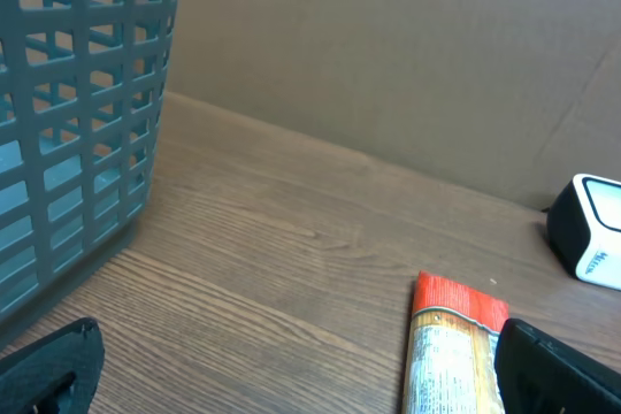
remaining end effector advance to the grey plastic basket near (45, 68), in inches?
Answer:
4.3
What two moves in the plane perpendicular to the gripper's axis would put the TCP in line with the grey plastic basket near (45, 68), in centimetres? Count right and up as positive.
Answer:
[-11.3, 5.5]
